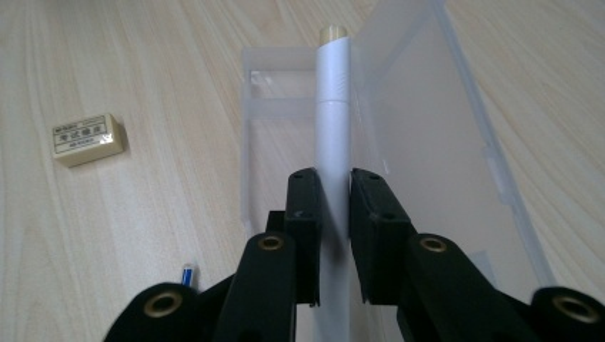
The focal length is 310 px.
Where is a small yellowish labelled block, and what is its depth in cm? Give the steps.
Position in the image: (87, 138)
Opposite edges: (80, 120), (91, 160)
Span in the image = sqrt((91 - 80)^2 + (160 - 120)^2) = 41 px
Actual span: about 2.4 cm
Depth = focal length * actual span / span in the image = 310 * 2.4 / 41 = 18.1 cm
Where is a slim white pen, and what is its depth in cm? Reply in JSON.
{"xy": [333, 96], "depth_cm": 9.5}
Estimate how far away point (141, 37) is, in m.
0.223
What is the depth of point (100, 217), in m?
0.168
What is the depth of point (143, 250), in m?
0.163
